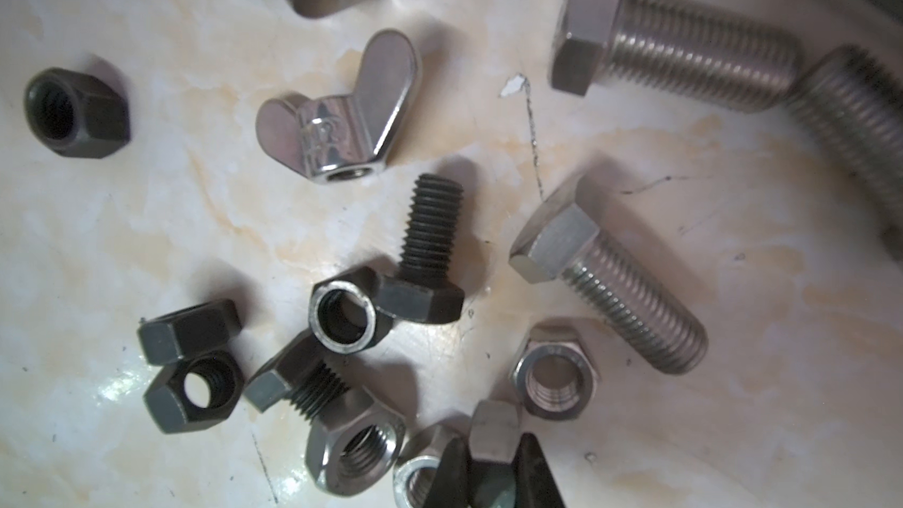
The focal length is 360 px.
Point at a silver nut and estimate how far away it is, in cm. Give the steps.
Position in the image: (554, 378)
Endpoints: (516, 392), (587, 356)
Span in pixels = √((587 − 516)² + (392 − 356)²) = 80 px
Physical span ≈ 2.1 cm
Depth = focal length × physical span ÷ span in pixels = 360 × 2.1 ÷ 80 = 9.4 cm
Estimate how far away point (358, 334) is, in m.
0.102
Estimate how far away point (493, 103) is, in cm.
9.5
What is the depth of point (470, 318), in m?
0.106
